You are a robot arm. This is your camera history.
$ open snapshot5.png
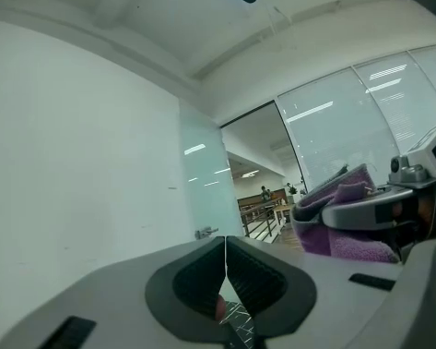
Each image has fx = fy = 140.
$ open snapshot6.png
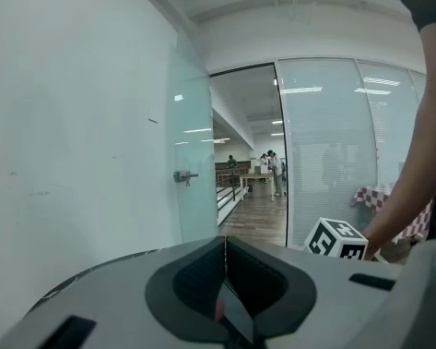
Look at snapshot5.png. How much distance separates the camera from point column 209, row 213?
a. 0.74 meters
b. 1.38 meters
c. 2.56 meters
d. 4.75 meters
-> b
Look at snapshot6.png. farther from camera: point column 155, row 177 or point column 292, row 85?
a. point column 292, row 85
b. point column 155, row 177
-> a
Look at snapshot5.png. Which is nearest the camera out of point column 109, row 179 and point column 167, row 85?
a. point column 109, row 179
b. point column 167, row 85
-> a
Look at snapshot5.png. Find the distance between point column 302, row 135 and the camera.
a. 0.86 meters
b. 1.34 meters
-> b
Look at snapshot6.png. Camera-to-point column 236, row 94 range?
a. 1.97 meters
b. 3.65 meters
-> a
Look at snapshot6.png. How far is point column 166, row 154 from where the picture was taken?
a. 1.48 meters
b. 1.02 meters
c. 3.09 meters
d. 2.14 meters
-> b
